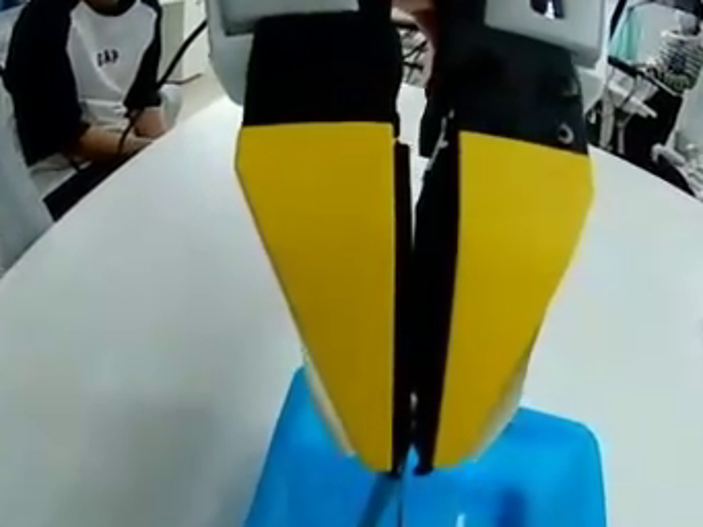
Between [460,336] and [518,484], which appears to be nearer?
[460,336]

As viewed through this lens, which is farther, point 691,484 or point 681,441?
point 681,441

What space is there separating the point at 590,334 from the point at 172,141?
0.420m

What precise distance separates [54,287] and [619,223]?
54.1cm

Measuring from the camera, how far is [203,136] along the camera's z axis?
0.429m

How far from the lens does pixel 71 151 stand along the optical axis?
743 mm

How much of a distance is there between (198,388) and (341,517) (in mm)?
93

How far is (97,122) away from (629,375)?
1011 mm

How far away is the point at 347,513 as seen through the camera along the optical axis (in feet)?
0.513

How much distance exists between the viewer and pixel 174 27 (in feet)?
8.913

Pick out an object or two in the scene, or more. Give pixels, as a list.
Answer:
- tweezers (374,519)

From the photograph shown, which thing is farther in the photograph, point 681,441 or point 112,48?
point 112,48

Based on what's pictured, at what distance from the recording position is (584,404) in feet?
0.725

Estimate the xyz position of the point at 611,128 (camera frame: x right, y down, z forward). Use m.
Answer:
(1.302, -0.775, 1.905)

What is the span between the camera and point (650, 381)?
0.245 meters

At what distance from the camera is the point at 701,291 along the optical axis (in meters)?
0.366

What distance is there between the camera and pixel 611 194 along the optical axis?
0.503 meters

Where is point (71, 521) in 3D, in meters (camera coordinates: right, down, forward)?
(-0.123, 0.100, 0.132)
